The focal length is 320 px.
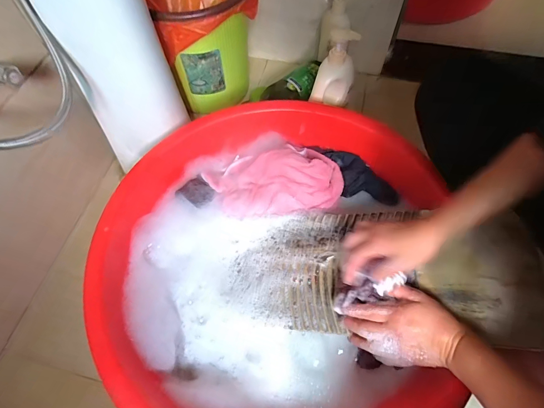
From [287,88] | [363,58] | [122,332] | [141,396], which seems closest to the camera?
[141,396]

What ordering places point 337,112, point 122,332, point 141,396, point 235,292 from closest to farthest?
1. point 141,396
2. point 122,332
3. point 235,292
4. point 337,112

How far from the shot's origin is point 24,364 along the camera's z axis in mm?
570

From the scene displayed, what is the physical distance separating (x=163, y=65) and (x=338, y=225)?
0.423m

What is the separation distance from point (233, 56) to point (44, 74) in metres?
0.421

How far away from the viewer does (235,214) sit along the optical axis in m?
0.591

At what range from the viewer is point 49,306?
0.619 meters

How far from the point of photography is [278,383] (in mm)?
470

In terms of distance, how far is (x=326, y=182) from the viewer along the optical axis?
1.942 feet

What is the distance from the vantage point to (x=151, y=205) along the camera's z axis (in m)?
0.582

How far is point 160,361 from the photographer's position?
0.455m

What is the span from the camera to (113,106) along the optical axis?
587 millimetres

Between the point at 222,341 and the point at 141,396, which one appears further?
the point at 222,341

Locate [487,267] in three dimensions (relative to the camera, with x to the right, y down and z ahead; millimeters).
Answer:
(290, 86, 428)

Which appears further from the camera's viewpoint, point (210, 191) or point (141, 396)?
point (210, 191)

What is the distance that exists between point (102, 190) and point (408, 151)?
25.86 inches

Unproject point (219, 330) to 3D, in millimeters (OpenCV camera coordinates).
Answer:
(-84, 202, 508)

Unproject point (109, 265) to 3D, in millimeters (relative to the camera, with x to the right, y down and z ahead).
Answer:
(-254, 97, 497)

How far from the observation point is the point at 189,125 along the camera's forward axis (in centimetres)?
59.7

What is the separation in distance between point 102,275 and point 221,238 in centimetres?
19.6

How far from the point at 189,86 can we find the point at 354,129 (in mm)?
408

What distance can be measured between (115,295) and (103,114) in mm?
339
